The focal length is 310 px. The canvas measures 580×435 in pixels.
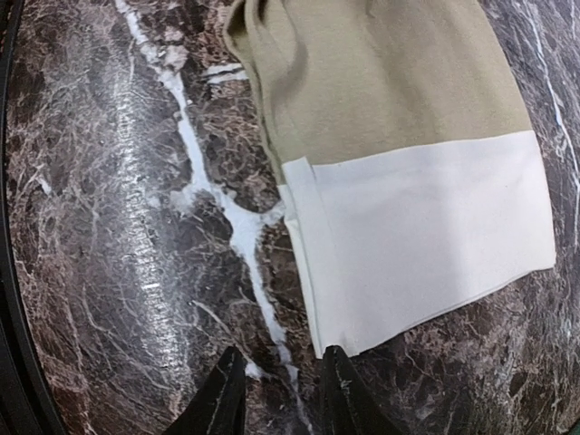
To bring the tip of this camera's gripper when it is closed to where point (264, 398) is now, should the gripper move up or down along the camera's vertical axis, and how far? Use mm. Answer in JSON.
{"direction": "down", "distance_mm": 23}

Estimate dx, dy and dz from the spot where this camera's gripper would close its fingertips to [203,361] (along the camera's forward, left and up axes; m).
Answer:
(0.019, 0.032, -0.006)

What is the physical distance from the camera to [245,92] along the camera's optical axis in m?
0.123

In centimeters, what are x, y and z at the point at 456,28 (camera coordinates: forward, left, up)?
(13.4, -9.9, 10.7)

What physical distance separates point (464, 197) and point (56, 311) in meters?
0.192

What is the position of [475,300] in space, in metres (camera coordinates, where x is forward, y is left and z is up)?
(0.127, -0.094, -0.040)

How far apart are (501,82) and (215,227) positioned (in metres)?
0.169

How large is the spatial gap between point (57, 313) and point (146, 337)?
0.044 meters

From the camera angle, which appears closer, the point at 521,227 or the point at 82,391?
the point at 82,391

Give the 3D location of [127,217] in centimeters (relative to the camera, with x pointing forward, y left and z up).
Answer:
(11.4, 6.2, 0.0)

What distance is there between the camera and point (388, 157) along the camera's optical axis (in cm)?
12.3

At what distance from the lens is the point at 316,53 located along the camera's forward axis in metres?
0.124

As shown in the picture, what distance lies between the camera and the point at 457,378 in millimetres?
123

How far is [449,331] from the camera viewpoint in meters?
0.125

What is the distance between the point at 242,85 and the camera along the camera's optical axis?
0.405 feet

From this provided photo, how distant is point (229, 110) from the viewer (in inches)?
4.80

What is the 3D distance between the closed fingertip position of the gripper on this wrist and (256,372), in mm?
26

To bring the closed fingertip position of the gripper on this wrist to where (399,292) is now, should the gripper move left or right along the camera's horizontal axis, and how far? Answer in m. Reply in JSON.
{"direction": "right", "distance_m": 0.049}

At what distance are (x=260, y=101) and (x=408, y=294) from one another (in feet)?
0.334

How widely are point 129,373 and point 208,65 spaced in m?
0.137

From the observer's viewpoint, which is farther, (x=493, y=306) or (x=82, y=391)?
(x=493, y=306)

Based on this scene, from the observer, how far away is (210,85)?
12.2 cm

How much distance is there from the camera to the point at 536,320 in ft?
0.429

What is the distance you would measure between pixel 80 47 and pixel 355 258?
0.543ft
